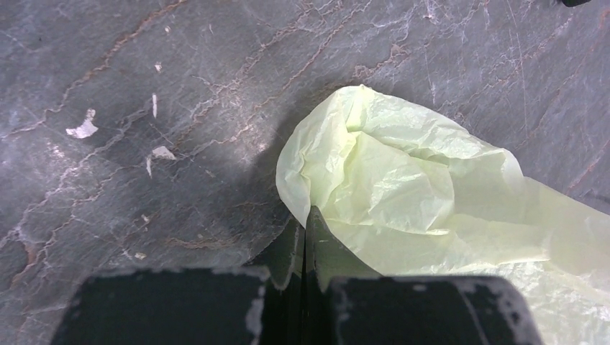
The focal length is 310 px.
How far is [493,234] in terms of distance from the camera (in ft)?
0.534

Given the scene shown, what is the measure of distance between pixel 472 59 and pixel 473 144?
53 millimetres

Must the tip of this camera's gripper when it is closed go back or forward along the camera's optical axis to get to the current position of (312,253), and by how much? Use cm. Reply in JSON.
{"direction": "back", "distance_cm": 6.1}

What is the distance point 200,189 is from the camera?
0.410 feet

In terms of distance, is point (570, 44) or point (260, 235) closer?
point (260, 235)

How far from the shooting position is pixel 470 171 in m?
0.172

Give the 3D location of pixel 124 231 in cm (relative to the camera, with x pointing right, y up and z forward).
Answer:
(-6.9, -2.1, 11.6)

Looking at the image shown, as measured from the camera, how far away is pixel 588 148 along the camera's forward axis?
300 millimetres

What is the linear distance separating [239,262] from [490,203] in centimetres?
13.8

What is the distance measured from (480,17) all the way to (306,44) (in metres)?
0.114

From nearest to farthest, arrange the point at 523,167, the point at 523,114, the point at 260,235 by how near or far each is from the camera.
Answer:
the point at 260,235 → the point at 523,114 → the point at 523,167

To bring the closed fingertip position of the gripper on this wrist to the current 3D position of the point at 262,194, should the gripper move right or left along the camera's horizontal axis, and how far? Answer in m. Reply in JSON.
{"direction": "left", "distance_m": 0.019}

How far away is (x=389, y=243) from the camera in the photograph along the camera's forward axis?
15.2cm

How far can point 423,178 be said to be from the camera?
0.154 metres

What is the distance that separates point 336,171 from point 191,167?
0.200 ft

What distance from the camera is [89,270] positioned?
11.4cm

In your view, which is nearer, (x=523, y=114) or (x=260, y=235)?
(x=260, y=235)

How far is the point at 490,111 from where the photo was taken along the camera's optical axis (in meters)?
0.205

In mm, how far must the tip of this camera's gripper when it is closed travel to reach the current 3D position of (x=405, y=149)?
60

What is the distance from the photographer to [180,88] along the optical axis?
111 millimetres

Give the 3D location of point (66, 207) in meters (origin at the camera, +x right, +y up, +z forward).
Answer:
(-0.082, -0.011, 0.104)

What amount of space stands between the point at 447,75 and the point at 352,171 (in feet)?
0.275

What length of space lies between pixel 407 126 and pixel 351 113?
0.033 metres

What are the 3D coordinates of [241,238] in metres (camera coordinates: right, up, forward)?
(-0.031, -0.029, 0.141)

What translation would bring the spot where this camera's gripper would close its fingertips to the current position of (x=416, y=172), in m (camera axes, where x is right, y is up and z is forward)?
(0.055, 0.019, 0.004)

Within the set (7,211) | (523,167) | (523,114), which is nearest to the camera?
(7,211)

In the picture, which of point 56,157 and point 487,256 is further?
point 487,256
